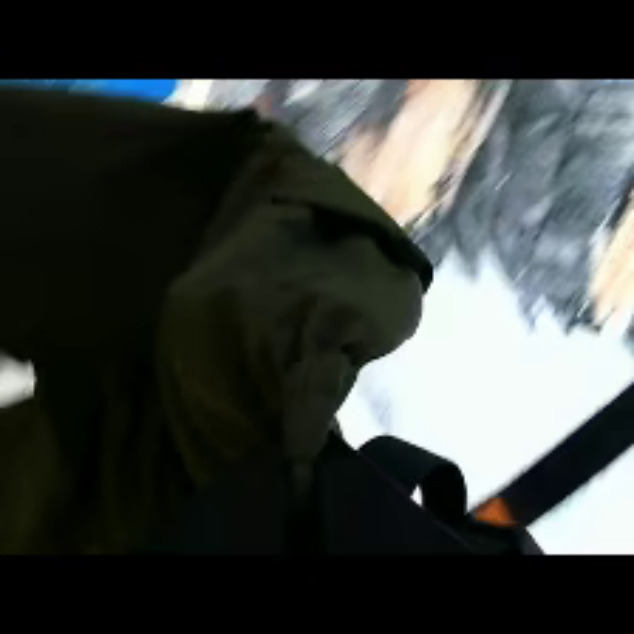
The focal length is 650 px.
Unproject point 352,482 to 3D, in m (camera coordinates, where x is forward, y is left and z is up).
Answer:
(0.125, -0.015, -0.025)

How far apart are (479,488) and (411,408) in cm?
5.8

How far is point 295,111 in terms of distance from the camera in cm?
44.5

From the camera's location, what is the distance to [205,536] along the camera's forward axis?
4.09 inches

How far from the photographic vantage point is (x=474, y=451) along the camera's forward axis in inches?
14.19

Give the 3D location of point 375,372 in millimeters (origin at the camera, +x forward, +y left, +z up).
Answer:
(397, -60, -12)

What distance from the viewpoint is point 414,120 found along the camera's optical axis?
399 mm

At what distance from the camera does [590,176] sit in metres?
0.346

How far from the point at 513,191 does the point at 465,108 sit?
0.195ft

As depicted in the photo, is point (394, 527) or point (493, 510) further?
point (493, 510)

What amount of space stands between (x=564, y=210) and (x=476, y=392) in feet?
0.357

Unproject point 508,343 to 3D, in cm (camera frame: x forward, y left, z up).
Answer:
(36.0, -12.8, 0.5)

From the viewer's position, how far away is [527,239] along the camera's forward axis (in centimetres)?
36.1

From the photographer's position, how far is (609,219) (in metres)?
0.340

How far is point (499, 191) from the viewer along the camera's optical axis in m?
0.370

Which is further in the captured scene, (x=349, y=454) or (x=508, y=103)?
(x=508, y=103)

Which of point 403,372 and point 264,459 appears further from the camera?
point 403,372

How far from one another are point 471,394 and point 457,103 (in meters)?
0.173

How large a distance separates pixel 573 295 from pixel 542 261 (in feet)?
0.082

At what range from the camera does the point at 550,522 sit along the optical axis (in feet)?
1.102

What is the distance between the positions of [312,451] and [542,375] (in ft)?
0.829
